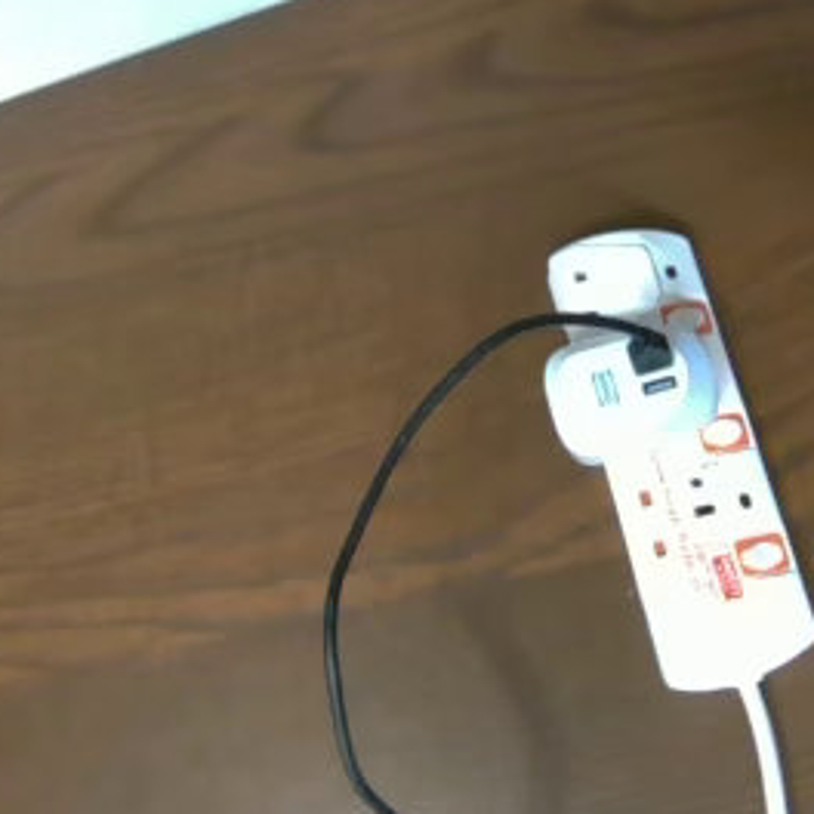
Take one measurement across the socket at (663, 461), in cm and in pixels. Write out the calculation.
True size ≈ 6.5 cm
Opposite edges: (609, 480), (753, 432)
Size in pixels = sqrt((753 - 609)^2 + (480 - 432)^2) = 152 px
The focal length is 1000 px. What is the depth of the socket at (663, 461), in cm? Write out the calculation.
Depth = focal length * true size / size in pixels = 1000 * 6.5 / 152 = 42.8 cm
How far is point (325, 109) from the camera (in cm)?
56.5
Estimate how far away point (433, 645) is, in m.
0.47
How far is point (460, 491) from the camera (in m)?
0.49
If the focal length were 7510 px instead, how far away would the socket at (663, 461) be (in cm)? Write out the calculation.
Depth = focal length * true size / size in pixels = 7510 * 6.5 / 152 = 321.2 cm
